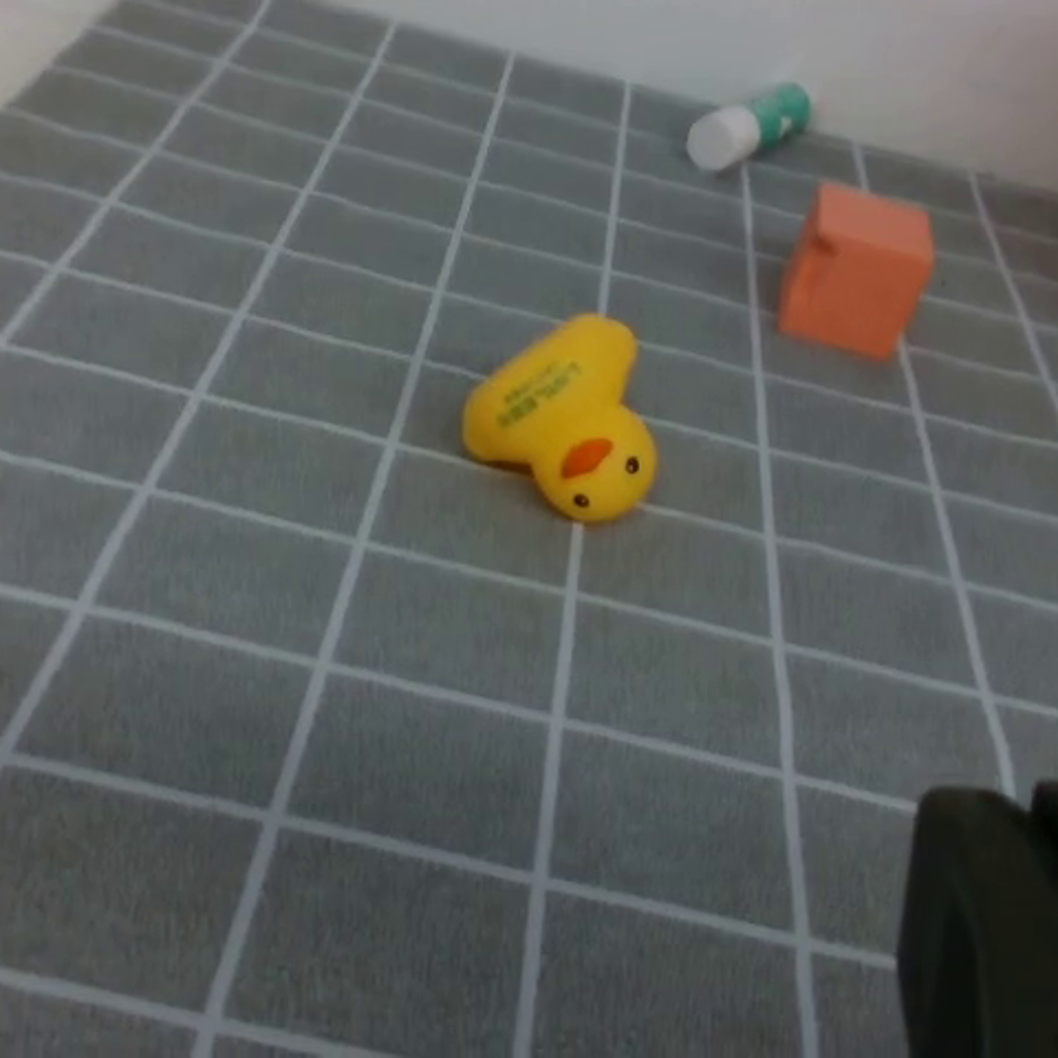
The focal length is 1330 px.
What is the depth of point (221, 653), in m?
0.26
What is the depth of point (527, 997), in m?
0.22
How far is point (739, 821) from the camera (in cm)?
25.5
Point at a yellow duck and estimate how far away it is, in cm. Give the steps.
Pixel: (560, 411)
Edge pixels: (539, 339), (573, 519)
Size in the image = √((573 − 539)² + (519 − 339)²) = 183 px
Real size ≈ 4.3 cm
Depth = focal length × real size / size in the image = 1330 × 4.3 / 183 = 31.3 cm
